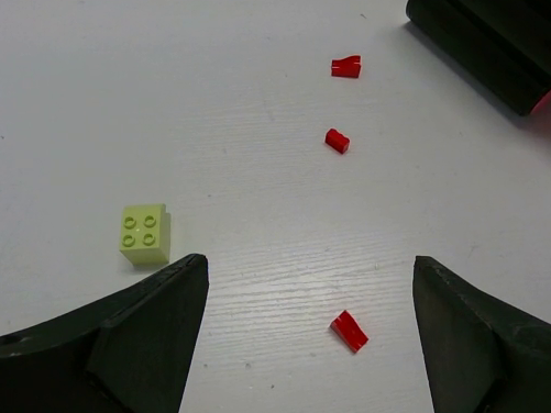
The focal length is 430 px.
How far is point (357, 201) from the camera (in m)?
0.431
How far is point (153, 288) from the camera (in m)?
0.109
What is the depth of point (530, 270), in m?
0.417
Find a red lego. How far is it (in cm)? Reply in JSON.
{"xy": [345, 326], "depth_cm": 36.5}
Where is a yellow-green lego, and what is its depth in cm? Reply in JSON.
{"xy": [145, 236], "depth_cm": 35.2}
